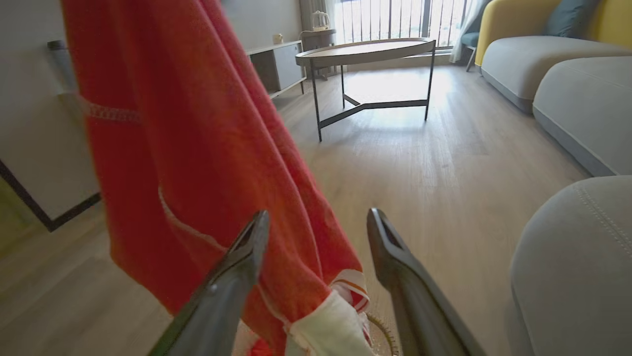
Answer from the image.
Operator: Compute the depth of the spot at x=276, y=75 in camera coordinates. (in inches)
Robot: 81.2 inches.
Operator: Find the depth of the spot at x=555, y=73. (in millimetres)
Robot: 1067 millimetres.
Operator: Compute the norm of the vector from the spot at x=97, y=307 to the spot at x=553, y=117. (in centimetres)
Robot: 186.9 centimetres.
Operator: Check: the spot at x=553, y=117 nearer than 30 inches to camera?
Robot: No.
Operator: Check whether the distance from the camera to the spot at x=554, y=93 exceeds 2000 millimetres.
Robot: No.
